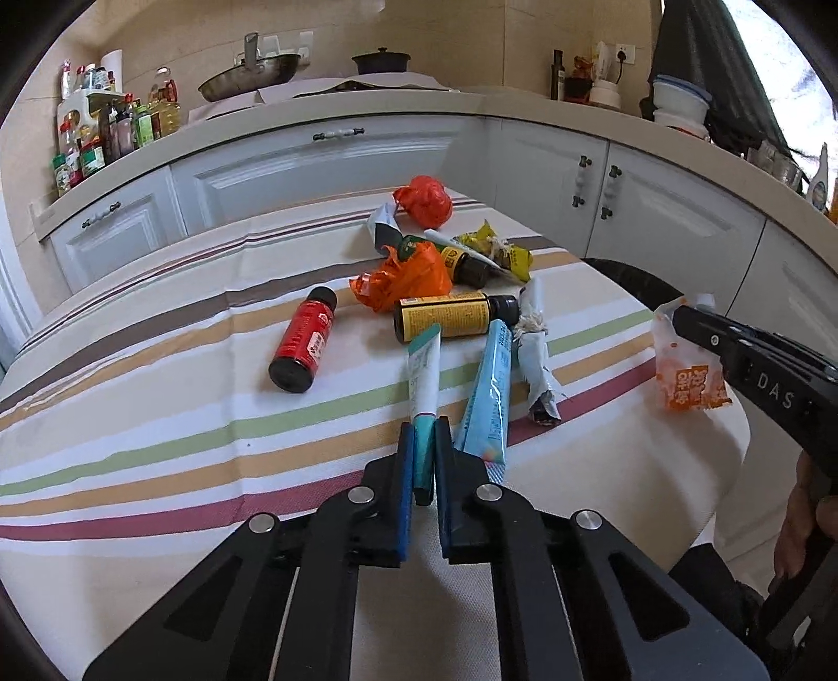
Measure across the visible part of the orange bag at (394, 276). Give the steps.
Physical size: about 5.7 cm
Endpoints: (351, 289), (444, 262)
Size in the image = sqrt((444 - 351)^2 + (289 - 262)^2) = 97 px
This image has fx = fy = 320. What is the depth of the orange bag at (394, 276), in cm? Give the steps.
Depth = focal length * physical size / size in the image = 320 * 5.7 / 97 = 18.8 cm
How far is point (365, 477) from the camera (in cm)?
8.9
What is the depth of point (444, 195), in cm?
28.7
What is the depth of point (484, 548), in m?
0.065
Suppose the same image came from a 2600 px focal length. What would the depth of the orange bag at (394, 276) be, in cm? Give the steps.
Depth = focal length * physical size / size in the image = 2600 * 5.7 / 97 = 152.8 cm
